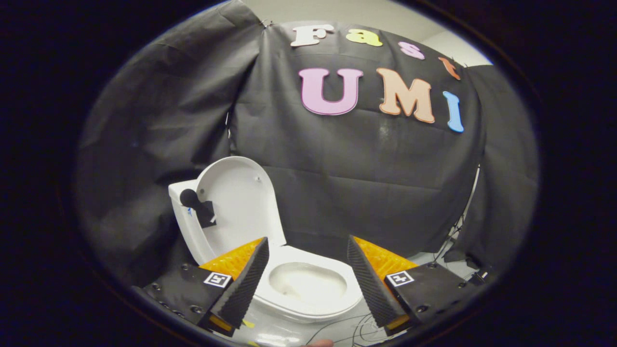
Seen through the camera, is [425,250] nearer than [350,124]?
No

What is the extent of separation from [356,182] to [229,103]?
795mm

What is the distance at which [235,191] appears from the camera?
0.477 meters

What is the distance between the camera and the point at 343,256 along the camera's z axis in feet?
2.726

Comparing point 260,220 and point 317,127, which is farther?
point 317,127

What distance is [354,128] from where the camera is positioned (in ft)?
2.223

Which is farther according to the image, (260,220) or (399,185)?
(399,185)

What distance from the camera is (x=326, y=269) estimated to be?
452 millimetres

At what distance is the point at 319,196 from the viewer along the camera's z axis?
772mm

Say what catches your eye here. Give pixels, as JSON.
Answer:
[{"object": "tank", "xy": [185, 226]}]

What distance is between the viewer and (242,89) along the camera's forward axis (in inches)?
26.66

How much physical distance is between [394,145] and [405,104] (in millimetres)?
253

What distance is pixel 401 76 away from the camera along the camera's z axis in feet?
1.787

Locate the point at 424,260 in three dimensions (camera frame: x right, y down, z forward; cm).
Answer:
(85.3, 70.3, 81.2)

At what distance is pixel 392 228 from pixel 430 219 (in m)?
0.256

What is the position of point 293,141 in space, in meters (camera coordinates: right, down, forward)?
(-0.093, -0.213, 0.741)

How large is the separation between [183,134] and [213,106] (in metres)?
0.219

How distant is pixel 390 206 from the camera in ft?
2.356
